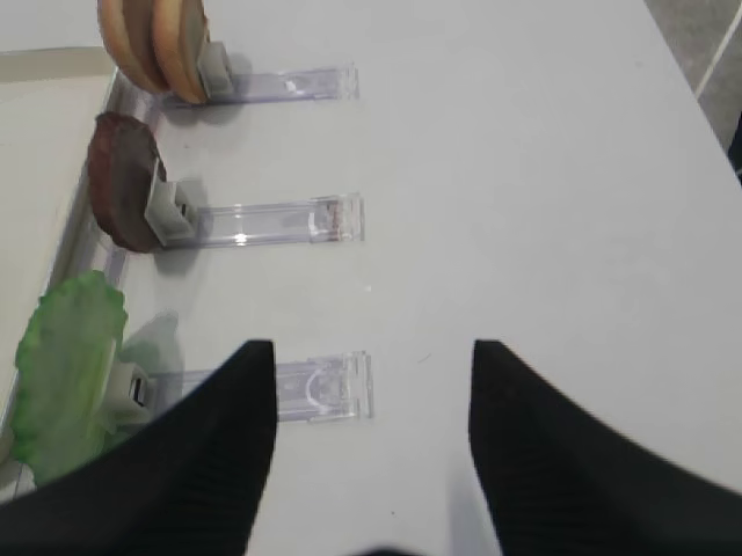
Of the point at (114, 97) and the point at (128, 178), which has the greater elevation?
It's the point at (128, 178).
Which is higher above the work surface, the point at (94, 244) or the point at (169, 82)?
It's the point at (169, 82).
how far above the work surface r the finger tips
The tips are 20.6 cm up.
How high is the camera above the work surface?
The camera is at 32.2 cm.
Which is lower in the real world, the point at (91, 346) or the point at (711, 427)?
The point at (711, 427) is lower.
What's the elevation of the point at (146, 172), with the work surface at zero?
Its height is 5.3 cm.
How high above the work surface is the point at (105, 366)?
It's 5.3 cm up.
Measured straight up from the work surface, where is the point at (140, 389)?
It's 2.5 cm up.
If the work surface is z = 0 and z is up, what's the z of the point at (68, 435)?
It's 6.4 cm up.
